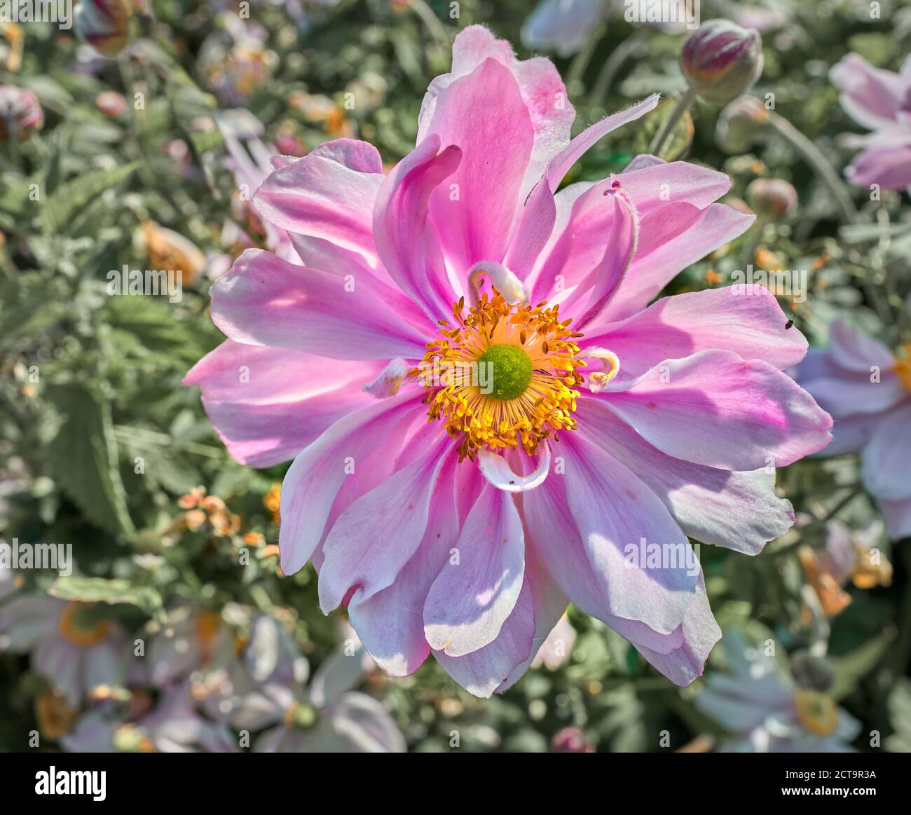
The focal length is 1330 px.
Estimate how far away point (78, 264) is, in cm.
18.4
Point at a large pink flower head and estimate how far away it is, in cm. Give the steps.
Pixel: (504, 382)
Opposite edges: (340, 140), (701, 668)
Apparent size = √((701 - 340)² + (668 - 140)²) = 640 px
Physical size ≈ 7.1 cm
Depth = focal length · physical size / apparent size = 1330 · 7.1 / 640 = 14.8 cm
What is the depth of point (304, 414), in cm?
15.4
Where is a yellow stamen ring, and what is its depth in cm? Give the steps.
Pixel: (516, 388)
Opposite edges: (425, 401), (579, 350)
Apparent size = √((579 - 425)² + (401 - 350)²) = 162 px
Physical size ≈ 1.9 cm
Depth = focal length · physical size / apparent size = 1330 · 1.9 / 162 = 15.6 cm
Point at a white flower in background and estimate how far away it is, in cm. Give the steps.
Pixel: (771, 707)
Opposite edges: (708, 675), (853, 750)
Apparent size = √((853 - 708)² + (750 - 675)²) = 163 px
Physical size ≈ 2.7 cm
Depth = focal length · physical size / apparent size = 1330 · 2.7 / 163 = 22.0 cm
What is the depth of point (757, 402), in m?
0.143
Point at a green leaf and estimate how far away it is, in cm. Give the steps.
Pixel: (90, 457)
Opposite edges: (66, 386), (115, 534)
Apparent size = √((115 - 66)² + (534 - 386)²) = 156 px
Physical size ≈ 2.1 cm
Depth = focal length · physical size / apparent size = 1330 · 2.1 / 156 = 17.9 cm
